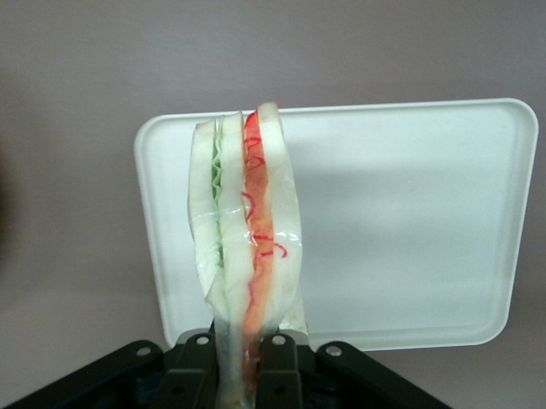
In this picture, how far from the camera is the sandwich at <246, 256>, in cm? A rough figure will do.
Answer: Around 13 cm
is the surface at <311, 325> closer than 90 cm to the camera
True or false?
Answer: True
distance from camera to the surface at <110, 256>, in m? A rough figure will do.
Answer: Around 0.35 m
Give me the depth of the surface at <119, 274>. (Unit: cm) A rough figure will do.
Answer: Around 36 cm
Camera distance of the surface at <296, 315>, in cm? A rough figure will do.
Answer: Around 14 cm
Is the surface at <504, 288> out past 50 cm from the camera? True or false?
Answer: False
